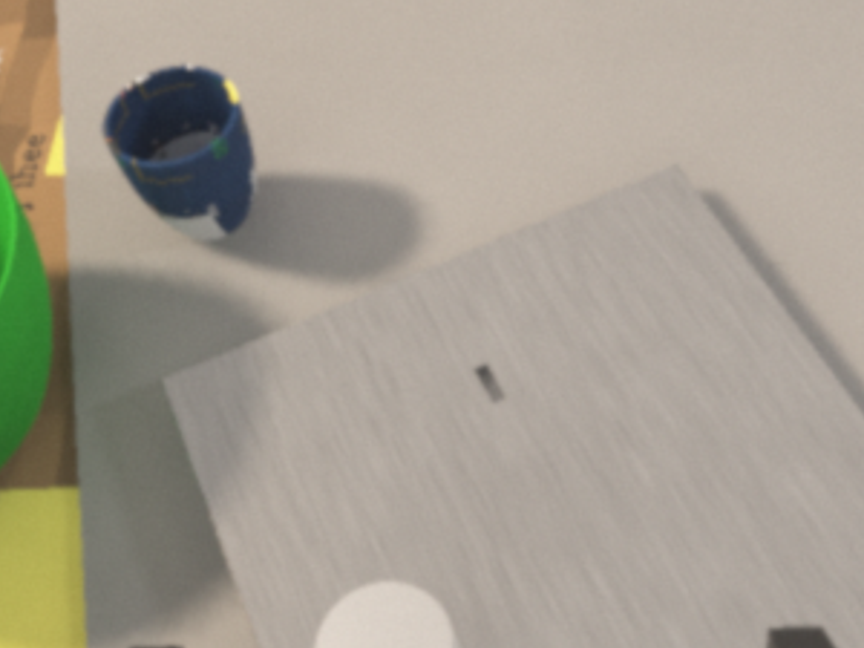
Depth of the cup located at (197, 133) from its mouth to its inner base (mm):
47 mm
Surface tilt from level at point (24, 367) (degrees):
76°
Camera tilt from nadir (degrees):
36°
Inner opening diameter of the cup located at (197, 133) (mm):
43 mm
